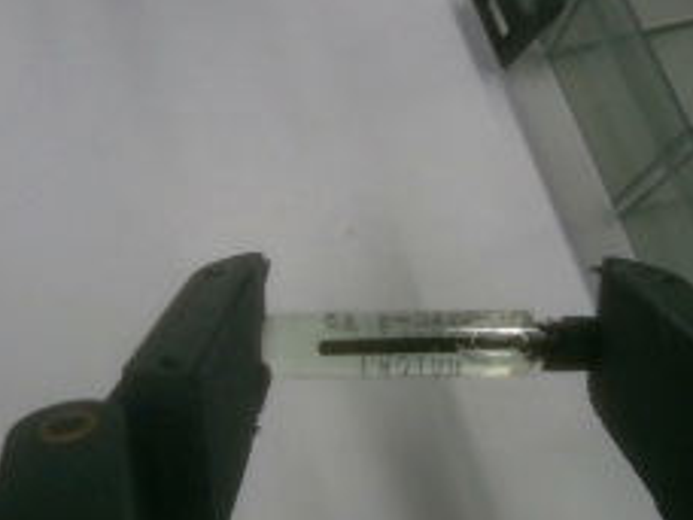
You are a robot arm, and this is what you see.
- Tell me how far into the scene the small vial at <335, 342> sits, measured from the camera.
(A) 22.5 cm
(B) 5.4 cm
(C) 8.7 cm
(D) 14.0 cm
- C
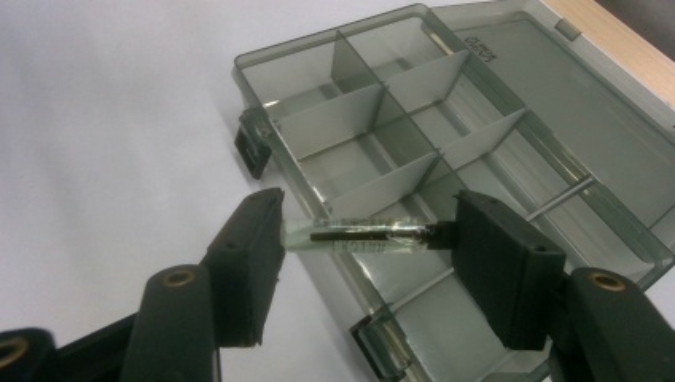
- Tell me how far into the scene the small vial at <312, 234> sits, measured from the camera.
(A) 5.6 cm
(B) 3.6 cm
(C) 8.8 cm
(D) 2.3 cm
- C
